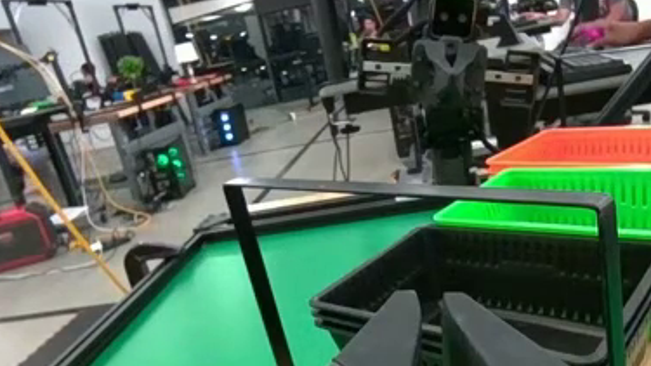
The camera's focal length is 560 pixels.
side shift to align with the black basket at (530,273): right: 72 millimeters
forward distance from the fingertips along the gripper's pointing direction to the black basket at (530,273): 184 millimeters
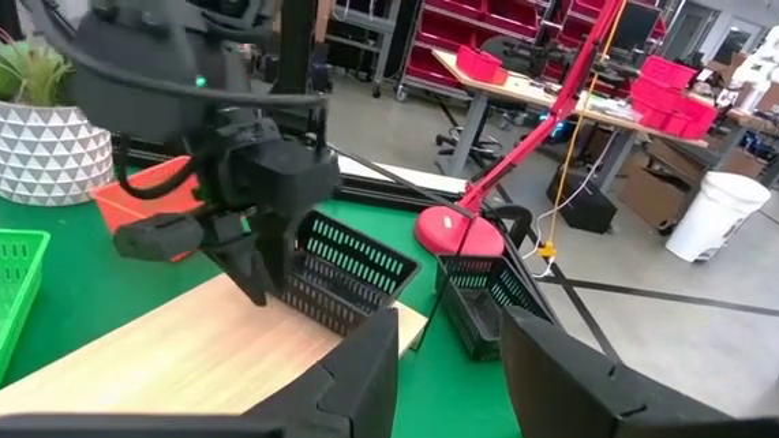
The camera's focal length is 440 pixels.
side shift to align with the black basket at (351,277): left: 71 millimeters
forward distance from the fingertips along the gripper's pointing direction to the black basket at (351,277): 344 millimeters
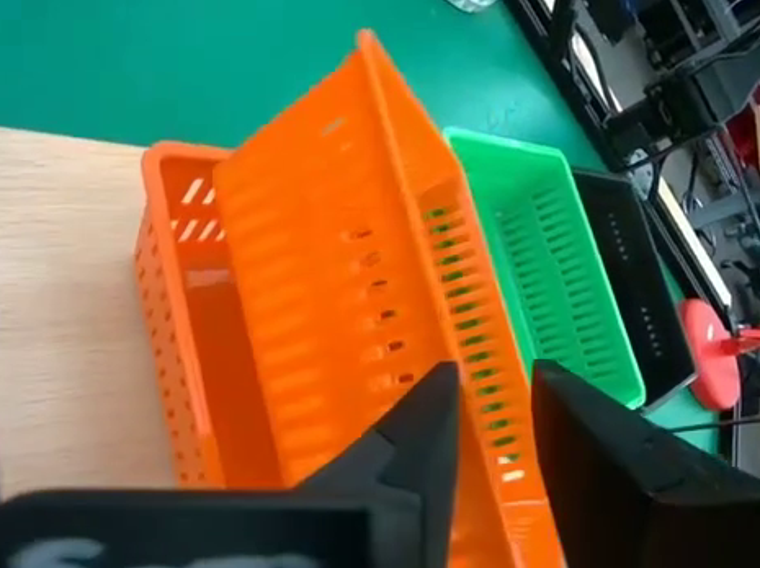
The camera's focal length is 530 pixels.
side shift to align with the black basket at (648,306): right: 156 millimeters
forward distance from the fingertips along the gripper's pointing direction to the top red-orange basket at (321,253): 38 millimeters
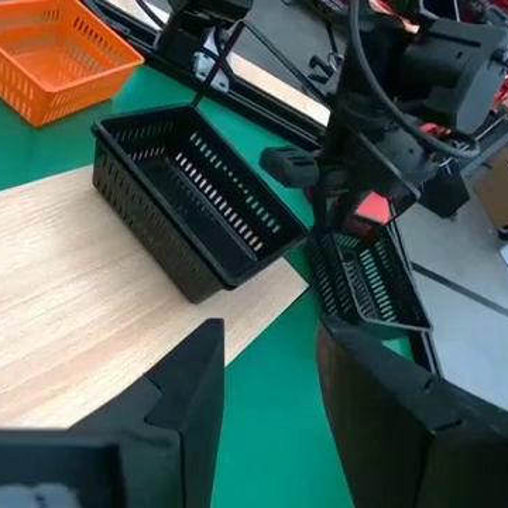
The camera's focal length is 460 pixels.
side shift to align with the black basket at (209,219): left: 26 millimeters
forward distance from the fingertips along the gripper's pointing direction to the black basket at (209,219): 301 millimeters
